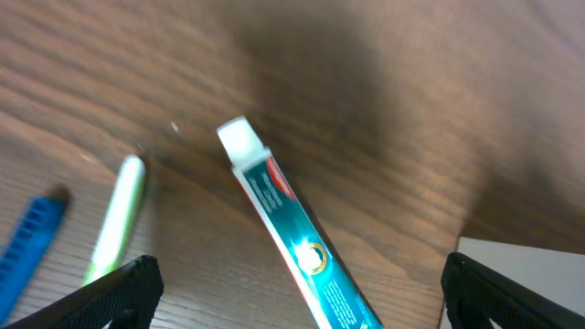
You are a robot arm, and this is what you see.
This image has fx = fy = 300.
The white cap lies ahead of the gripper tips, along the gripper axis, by 63 millimetres.
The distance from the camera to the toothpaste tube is 151 millimetres.
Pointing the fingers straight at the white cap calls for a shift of 26 millimetres to the left and 22 millimetres up.
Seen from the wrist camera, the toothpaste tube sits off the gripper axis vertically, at 59 millimetres down.
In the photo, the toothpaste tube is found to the right of the gripper.
